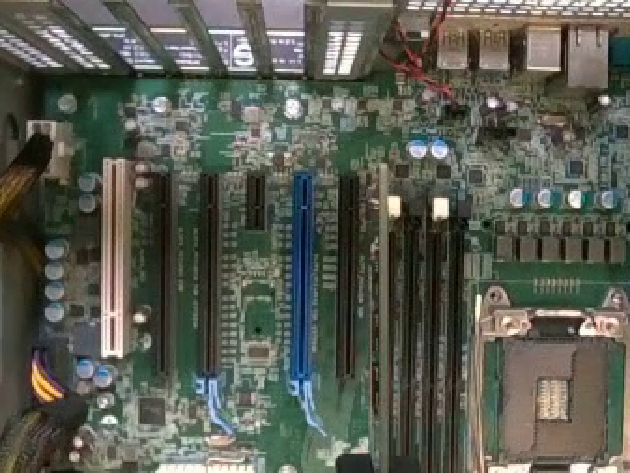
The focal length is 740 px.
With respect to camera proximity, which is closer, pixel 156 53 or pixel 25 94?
pixel 156 53

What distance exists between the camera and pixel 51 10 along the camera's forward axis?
0.233 meters

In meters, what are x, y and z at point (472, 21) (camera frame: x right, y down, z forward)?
(0.064, -0.087, 0.301)

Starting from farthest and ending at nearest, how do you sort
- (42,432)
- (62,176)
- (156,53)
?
(62,176)
(156,53)
(42,432)

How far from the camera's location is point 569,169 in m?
0.333

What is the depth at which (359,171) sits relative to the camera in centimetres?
33.2

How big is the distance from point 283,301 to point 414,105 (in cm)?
10.6

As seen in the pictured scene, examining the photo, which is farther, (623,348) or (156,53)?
(623,348)

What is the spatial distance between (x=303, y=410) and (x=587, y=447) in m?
0.131

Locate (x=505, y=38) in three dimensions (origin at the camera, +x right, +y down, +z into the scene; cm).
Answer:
(8.2, -8.5, 31.5)

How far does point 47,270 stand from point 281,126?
0.395 feet

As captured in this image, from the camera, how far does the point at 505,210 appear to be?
333 mm

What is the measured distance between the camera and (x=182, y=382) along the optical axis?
1.089 ft

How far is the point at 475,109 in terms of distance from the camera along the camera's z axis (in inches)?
13.06

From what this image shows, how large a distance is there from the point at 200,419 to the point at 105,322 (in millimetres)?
62

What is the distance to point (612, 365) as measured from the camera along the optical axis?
334 millimetres

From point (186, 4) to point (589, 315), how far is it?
8.71 inches

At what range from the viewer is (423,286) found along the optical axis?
33.1 centimetres

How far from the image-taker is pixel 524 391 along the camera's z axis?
332 mm

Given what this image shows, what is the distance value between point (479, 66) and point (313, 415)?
17.1 centimetres

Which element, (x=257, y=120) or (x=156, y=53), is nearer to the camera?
(x=156, y=53)

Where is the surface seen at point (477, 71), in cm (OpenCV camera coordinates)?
(7.2, -7.3, 32.8)

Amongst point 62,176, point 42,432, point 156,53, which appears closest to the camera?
point 42,432
